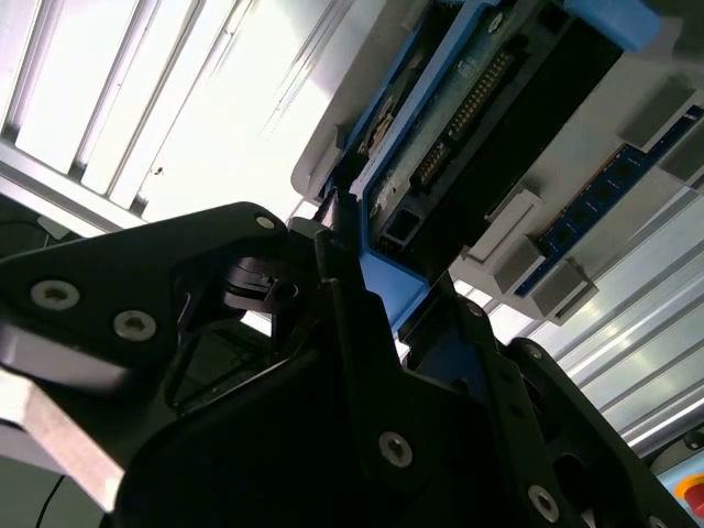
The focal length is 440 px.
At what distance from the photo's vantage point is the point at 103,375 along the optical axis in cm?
6.2

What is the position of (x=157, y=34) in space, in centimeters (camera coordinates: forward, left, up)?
(22.9, 10.2, 12.1)

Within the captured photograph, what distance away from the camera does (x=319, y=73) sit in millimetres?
238

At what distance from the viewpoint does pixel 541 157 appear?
25.3 centimetres

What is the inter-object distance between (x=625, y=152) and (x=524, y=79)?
0.194 meters

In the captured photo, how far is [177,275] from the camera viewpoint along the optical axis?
0.271ft

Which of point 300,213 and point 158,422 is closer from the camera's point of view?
point 158,422

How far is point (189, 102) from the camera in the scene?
0.247 metres

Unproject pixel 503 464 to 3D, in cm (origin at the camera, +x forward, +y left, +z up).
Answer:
(7.1, -2.5, -3.3)

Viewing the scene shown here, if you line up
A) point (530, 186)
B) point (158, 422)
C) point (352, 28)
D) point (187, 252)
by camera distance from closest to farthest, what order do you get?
point (158, 422)
point (187, 252)
point (352, 28)
point (530, 186)

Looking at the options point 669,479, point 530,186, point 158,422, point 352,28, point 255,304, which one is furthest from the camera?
point 669,479

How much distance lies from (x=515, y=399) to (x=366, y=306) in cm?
3.5

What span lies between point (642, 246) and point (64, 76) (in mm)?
373

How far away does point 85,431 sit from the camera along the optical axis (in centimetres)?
6.0

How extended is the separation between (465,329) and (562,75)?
63 millimetres

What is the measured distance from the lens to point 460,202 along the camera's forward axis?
114 millimetres

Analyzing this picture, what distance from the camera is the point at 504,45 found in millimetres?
100

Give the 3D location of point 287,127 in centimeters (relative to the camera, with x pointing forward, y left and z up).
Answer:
(25.4, 3.6, 7.9)

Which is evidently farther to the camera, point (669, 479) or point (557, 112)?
point (669, 479)

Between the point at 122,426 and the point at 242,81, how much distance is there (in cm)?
21.9

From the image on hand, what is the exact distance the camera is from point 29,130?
0.254 metres

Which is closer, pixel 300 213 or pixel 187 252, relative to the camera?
pixel 187 252

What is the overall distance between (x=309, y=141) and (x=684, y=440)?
40.2 centimetres
